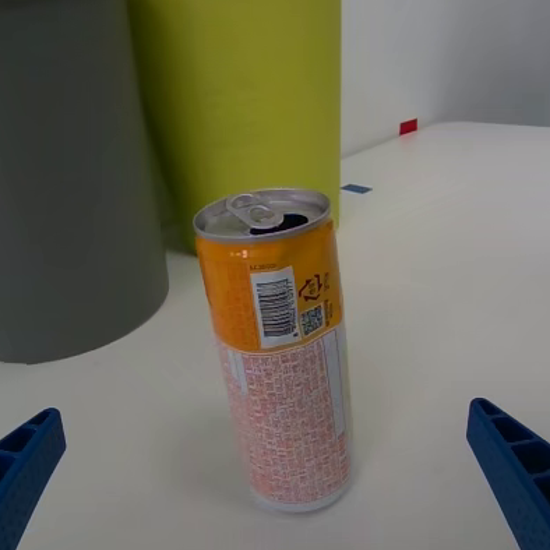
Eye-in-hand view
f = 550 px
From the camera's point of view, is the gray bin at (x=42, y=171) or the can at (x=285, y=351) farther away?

the gray bin

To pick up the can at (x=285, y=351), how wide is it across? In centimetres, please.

4.9 centimeters

